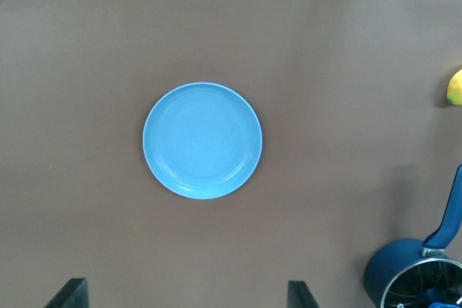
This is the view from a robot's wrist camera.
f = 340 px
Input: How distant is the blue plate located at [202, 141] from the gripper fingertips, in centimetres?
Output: 43.4 centimetres
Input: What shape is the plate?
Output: The plate is round.
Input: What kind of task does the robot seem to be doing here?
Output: Probably picking and placing kitchen items
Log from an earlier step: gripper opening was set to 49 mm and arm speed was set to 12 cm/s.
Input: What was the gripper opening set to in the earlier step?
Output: 49 mm
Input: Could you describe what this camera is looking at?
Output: The camera looks down on a plain brownish-grey surface with a blue plate on it. A dark blue pot-like container with a long handle sits at the lower right, and part of something yellow-green shows at the right edge. Two dark gripper fingers poke in at the bottom.
